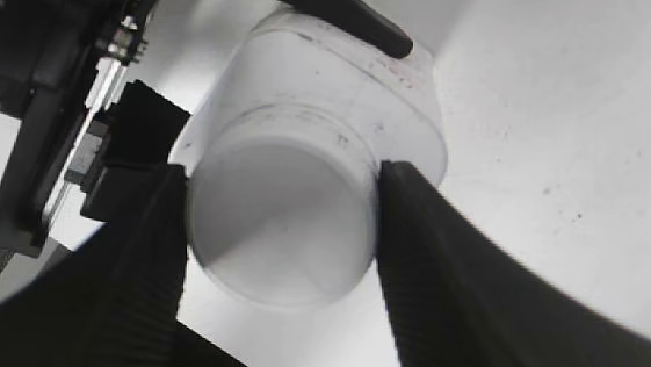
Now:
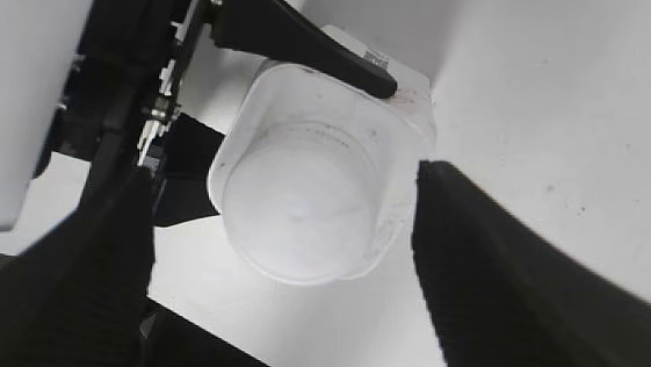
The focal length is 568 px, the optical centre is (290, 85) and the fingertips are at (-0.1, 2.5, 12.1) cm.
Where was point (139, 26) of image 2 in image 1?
out of view
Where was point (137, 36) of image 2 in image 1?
out of view
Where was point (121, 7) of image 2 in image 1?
out of view
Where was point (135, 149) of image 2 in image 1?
[80, 108]
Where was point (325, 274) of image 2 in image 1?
[306, 303]
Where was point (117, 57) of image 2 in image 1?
out of view
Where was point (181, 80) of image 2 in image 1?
[149, 16]
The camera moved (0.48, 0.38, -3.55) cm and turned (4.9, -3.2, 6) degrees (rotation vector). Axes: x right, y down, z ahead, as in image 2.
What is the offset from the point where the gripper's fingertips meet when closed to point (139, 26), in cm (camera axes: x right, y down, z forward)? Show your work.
Match in image 1: out of view, so can't triangulate
Depth ≈ 16.8 cm
Right of the camera = (x - centre x) · depth / focal length = (139 - 290) · 16.8 / 568 = -4.5 cm
Down from the camera = (y - centre y) · depth / focal length = (26 - 85) · 16.8 / 568 = -1.7 cm
From the fingertips = (right, down, depth) - fingertips = (-4.5, -1.7, 16.8) - (-0.1, 2.5, 12.1) = (-4.4, -4.2, 4.7) cm
Would closing now pinch that exact spot? no
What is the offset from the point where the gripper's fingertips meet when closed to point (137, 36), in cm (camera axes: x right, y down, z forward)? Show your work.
Match in image 1: out of view, so can't triangulate
Depth ≈ 16.7 cm
Right of the camera = (x - centre x) · depth / focal length = (137 - 290) · 16.7 / 568 = -4.5 cm
Down from the camera = (y - centre y) · depth / focal length = (36 - 85) · 16.7 / 568 = -1.4 cm
From the fingertips = (right, down, depth) - fingertips = (-4.5, -1.4, 16.7) - (-0.1, 2.5, 12.1) = (-4.4, -3.9, 4.6) cm
Would closing now pinch that exact spot? no
